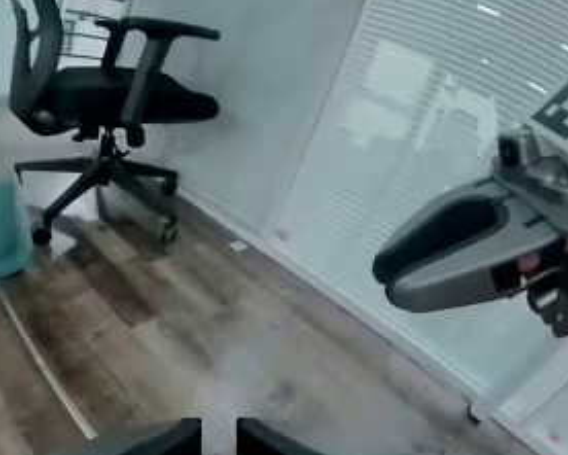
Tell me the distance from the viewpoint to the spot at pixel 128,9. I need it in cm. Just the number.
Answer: 129.1
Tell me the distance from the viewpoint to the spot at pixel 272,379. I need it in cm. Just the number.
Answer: 66.9
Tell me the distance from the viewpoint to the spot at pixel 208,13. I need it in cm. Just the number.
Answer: 110.5
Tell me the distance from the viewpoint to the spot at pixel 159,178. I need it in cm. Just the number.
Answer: 133.1
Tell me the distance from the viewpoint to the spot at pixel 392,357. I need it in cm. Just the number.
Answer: 91.8
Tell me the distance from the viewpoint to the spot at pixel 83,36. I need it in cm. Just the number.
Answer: 203.9
